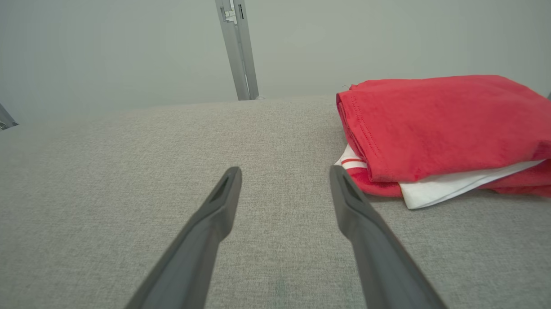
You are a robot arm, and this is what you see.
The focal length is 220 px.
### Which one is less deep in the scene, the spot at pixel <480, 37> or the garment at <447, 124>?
the garment at <447, 124>

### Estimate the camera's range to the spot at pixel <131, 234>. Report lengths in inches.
7.8 in

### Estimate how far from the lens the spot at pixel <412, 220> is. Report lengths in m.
0.184 m

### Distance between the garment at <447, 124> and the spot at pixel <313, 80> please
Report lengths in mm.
548 mm

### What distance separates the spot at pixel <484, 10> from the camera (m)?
0.554 m

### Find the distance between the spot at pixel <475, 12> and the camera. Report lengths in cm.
56.0 cm

